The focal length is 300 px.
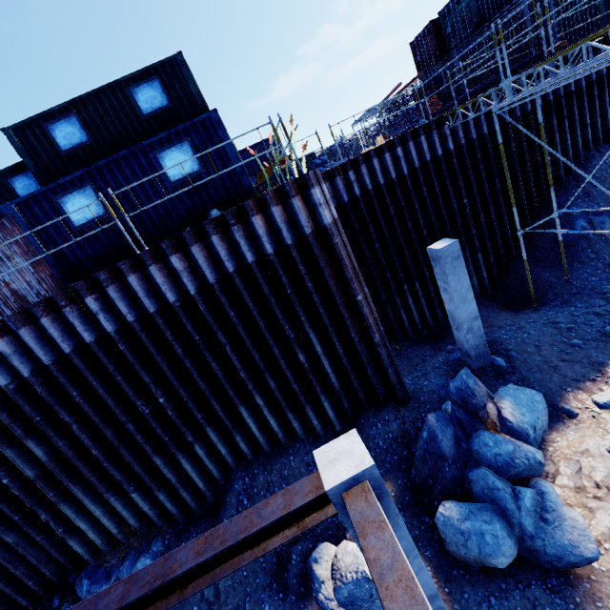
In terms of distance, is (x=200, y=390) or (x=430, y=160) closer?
(x=200, y=390)

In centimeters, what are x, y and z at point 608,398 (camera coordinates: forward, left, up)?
(714, -711, -220)

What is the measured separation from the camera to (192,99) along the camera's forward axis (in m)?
10.2

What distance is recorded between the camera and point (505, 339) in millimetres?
10602

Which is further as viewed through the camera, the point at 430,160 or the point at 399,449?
the point at 430,160

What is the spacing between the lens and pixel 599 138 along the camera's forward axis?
12609mm

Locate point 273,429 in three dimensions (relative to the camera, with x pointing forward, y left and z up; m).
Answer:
(8.33, 0.87, -3.40)

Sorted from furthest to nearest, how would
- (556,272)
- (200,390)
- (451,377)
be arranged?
(556,272), (451,377), (200,390)

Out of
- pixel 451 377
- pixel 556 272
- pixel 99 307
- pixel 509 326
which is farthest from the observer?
pixel 556 272

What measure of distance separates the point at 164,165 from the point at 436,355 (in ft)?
36.2

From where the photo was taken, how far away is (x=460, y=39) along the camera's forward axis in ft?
54.6

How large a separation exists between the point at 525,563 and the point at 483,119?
43.6 ft

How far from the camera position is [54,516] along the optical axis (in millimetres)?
7734

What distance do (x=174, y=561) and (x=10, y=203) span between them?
944 cm

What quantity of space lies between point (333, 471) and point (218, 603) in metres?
6.05

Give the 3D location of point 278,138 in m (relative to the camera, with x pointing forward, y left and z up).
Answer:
(6.91, 0.59, 3.77)

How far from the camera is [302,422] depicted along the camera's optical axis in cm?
857

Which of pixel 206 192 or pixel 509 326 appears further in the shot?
pixel 509 326

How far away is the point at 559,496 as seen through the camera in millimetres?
5566

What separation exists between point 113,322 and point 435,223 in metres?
11.4

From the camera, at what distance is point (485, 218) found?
12.6 m

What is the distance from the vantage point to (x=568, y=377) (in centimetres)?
827

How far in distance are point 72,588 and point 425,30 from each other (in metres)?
29.3
